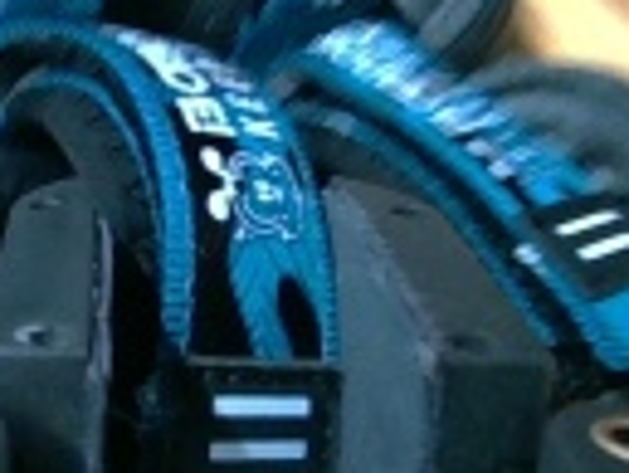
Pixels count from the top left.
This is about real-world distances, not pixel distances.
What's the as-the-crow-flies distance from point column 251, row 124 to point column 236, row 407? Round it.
3 centimeters
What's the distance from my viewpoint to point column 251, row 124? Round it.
10 centimeters
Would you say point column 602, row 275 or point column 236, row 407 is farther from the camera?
point column 602, row 275
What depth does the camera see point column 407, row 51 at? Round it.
15 centimeters
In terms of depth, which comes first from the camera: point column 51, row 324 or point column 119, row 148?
point column 51, row 324
